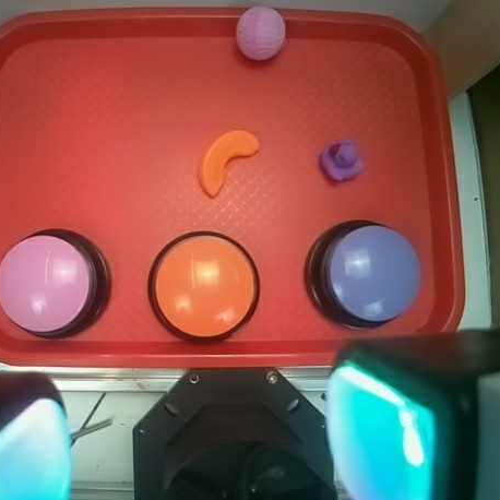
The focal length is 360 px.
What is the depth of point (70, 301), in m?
0.26
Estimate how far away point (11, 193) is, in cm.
29.5
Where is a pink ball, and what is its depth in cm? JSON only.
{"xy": [260, 31], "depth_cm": 28.5}
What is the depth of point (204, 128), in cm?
30.1
